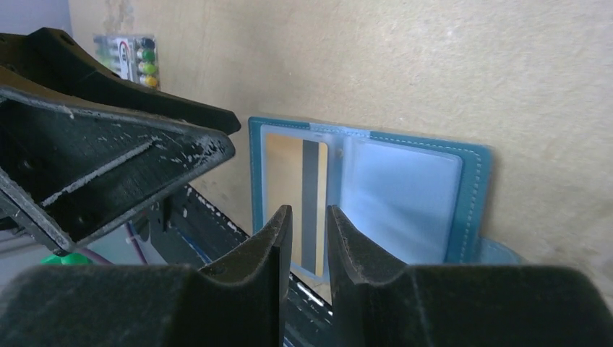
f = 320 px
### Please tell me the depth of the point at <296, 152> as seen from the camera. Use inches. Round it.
The camera is 8 inches from the point at <296, 152>.

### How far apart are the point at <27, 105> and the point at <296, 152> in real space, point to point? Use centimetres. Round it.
About 13 centimetres apart.

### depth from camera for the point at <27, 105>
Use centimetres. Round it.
The depth is 12 centimetres.

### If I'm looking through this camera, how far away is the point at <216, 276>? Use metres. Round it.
Roughly 0.07 metres from the viewpoint.

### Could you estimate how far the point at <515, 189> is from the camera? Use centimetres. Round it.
I'd estimate 13 centimetres.

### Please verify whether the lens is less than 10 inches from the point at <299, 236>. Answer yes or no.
Yes.

